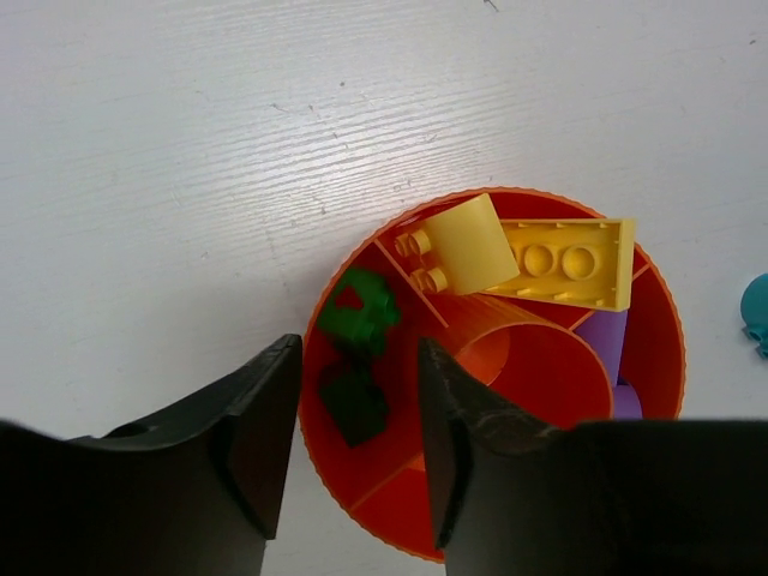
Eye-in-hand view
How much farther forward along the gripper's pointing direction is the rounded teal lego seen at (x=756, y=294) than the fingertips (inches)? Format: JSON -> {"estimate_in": 3.6}
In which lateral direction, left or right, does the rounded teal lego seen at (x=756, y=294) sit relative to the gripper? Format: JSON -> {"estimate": "right"}
